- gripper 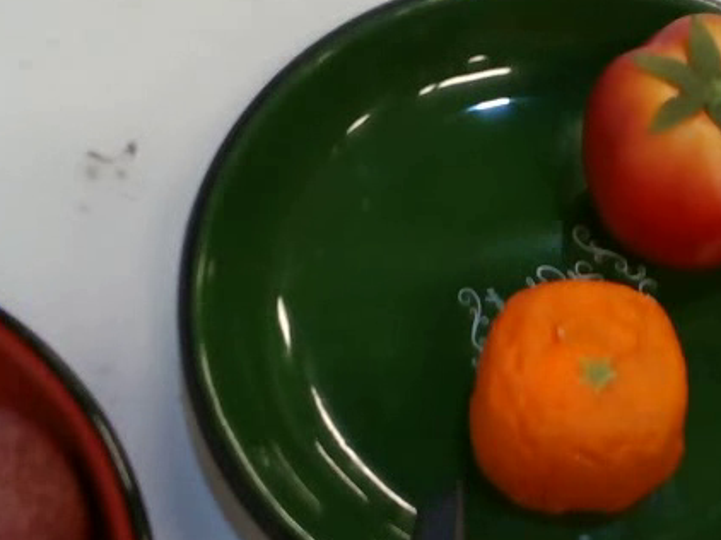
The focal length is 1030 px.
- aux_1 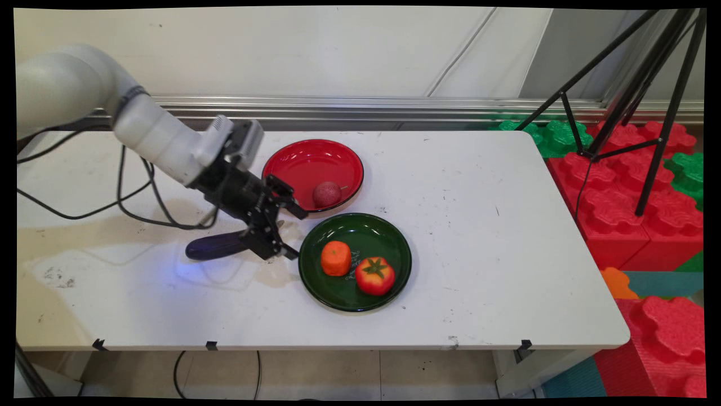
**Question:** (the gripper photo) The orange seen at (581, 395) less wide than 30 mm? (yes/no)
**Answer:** no

